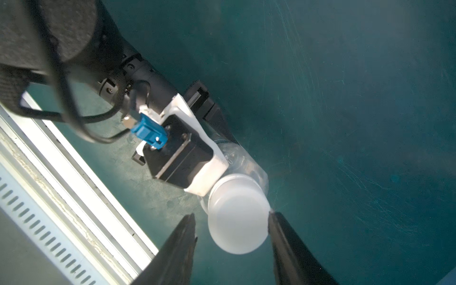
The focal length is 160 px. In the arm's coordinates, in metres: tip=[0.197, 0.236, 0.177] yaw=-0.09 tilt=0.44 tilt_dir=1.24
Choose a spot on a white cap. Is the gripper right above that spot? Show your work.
White cap: at (238, 214)
Going straight down, the gripper lands at: (227, 215)
Gap right in the image ≈ 0.007 m
Gap up in the image ≈ 0.001 m
Image right, in the arm's axes = (cos(yaw), sin(yaw)) = (cos(-0.09), sin(-0.09)) = (0.996, -0.090)
Image up, in the arm's axes = (-sin(yaw), cos(yaw)) = (0.090, 0.996)
Move = gap right × image right + gap up × image up = 0.007 × (0.996, -0.090) + 0.001 × (0.090, 0.996) = (0.007, 0.000) m
Target = tip + move = (0.197, 0.236) + (0.007, 0.000) = (0.204, 0.236) m
Distance to move = √(0.007² + 0.000²) = 0.007 m
Lined up (within 0.02 m)? 0.007 < 0.02, so yes
